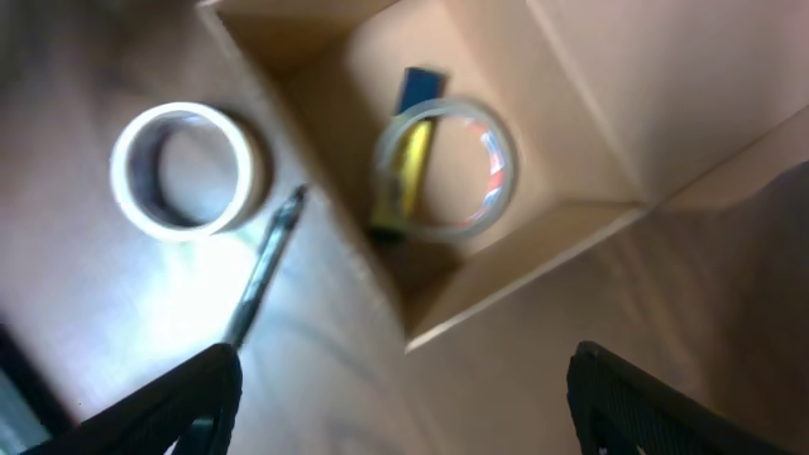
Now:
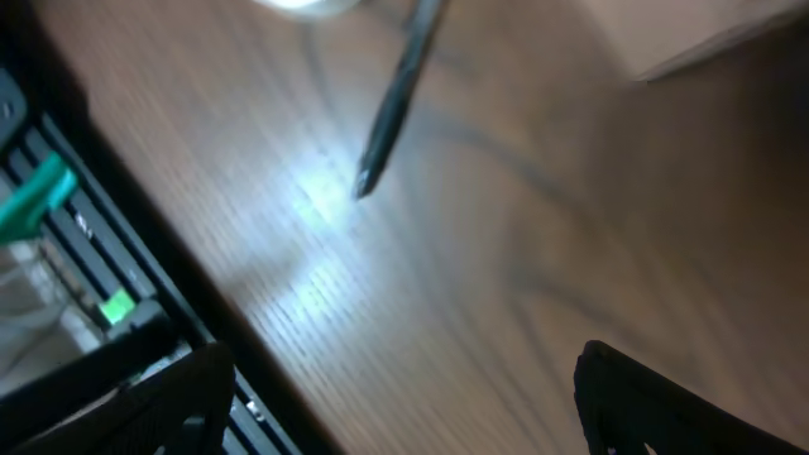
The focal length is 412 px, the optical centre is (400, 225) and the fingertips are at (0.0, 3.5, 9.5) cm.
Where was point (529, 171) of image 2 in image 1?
[344, 354]
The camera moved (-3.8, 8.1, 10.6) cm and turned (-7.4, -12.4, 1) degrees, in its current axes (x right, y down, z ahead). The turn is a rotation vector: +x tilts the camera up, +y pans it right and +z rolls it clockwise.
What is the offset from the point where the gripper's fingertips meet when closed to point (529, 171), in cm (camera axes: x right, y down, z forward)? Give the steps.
Same point in image 1: (344, 354)
Lens distortion: small
Corrected for the turn = (344, 354) rotated by (7.4, 12.4, -1) degrees = (436, 297)
Shift in y = 297 - 171 = 126 px
Pixels from centre = 297 - 225 = 72 px
Depth = (focal length * move down - pixels from centre * move ahead) / shift = (412 * 8.1 - 72 * 10.6) / 126 = (3337.2 - 763.2) / 126 = 2574 / 126 = 20.4 cm
Right of the camera = (x - centre x) * depth / focal length = (529 - 400) * 20.4 / 412 = 6.4 cm
Down from the camera = (y - centre y) * depth / focal length = (171 - 225) * 20.4 / 412 = -2.7 cm
From the fingertips = (right, down, depth) - fingertips = (6.4, -2.7, 20.4) - (0.0, 3.5, 9.5) = (6.4, -6.2, 10.9) cm
Between the fingers? no
